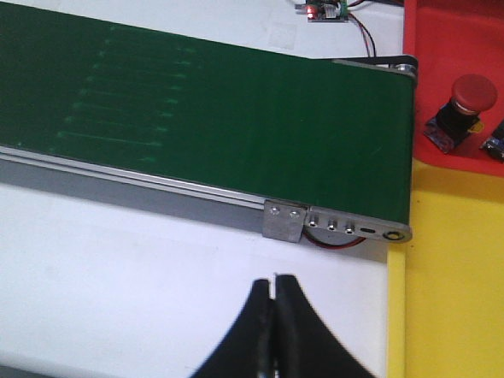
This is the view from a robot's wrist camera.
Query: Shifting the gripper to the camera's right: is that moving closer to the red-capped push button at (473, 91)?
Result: Yes.
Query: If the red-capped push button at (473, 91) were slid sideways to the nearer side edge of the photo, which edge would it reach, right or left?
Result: Right.
